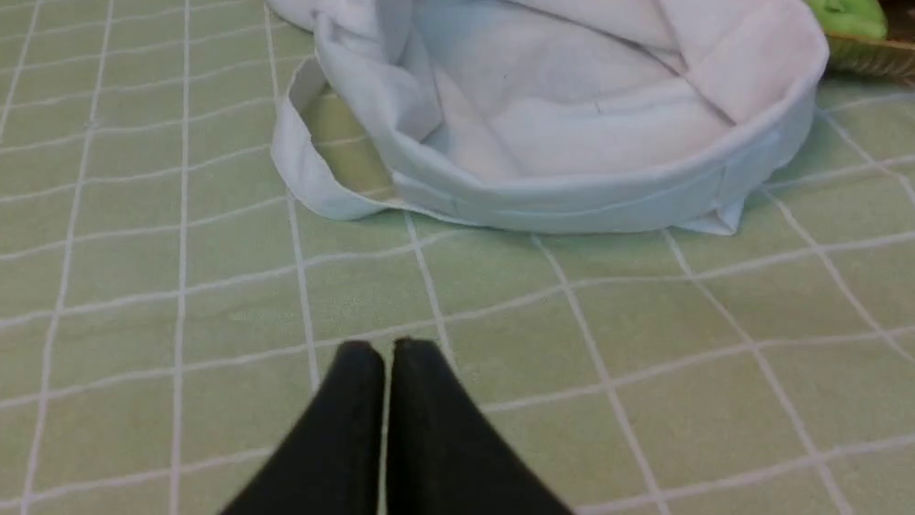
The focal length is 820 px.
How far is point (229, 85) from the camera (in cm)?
41.9
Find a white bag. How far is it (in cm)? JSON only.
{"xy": [569, 61], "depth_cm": 40.4}
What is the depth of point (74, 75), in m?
0.438
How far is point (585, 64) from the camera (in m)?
0.401
